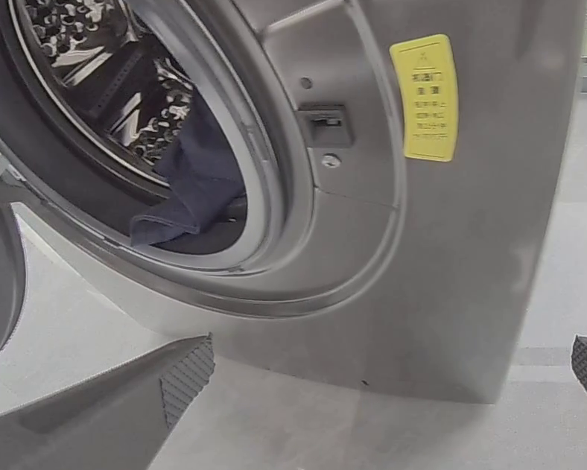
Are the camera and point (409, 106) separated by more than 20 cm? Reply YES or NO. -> NO
